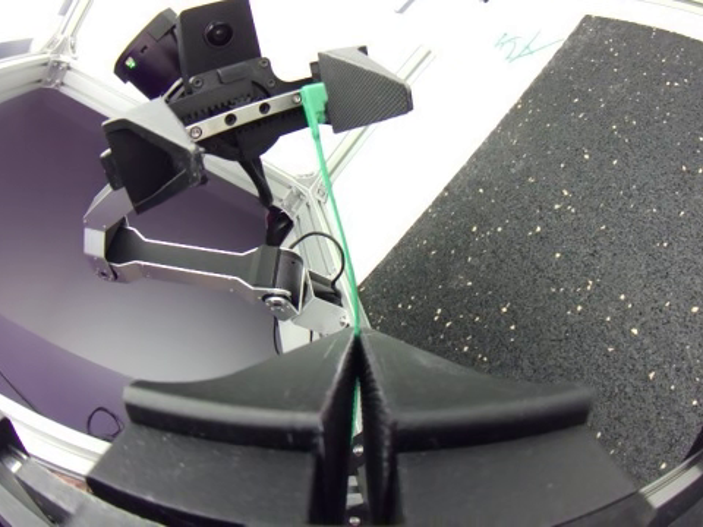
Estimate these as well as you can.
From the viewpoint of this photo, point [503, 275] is 12.8 inches away.
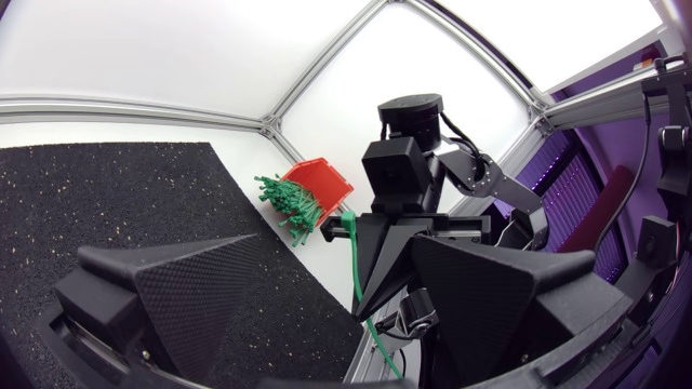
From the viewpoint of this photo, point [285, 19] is 23.2 inches away.
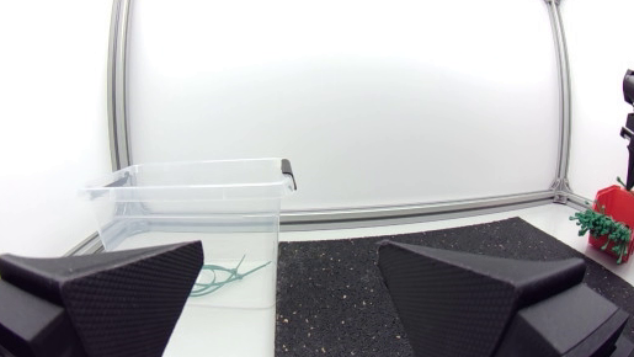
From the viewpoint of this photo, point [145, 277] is 2.7 inches away.
